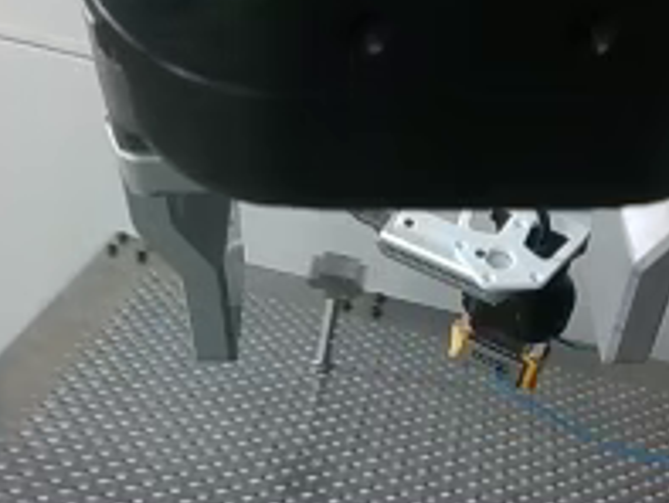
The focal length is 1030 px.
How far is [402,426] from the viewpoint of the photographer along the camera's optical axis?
0.847m

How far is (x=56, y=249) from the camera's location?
1.608 m

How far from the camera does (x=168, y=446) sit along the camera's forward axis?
0.773 meters

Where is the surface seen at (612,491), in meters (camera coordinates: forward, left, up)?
(0.815, -0.222, -0.191)

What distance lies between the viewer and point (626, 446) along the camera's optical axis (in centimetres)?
87.4

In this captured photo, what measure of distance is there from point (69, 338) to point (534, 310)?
0.420 m

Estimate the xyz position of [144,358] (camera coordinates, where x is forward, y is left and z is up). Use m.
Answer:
(0.873, 0.161, -0.091)

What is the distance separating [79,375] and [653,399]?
1.694 ft

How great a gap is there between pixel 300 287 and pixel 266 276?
37 millimetres

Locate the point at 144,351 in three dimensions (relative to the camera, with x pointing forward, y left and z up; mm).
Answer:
(880, 162, -86)

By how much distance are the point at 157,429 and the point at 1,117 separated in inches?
34.91

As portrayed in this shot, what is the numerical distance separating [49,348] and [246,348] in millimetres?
168

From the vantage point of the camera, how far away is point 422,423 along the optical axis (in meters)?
0.855

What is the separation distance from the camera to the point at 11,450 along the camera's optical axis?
0.740 meters

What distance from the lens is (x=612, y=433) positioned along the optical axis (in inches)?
34.99

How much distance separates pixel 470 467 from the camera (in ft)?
2.662

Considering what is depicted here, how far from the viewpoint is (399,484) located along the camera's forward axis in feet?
2.548
